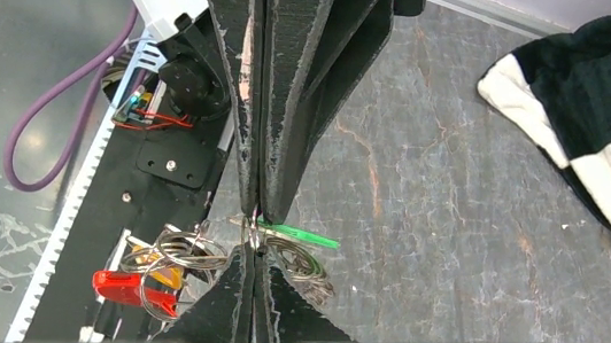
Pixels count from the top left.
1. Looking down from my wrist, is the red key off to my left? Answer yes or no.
yes
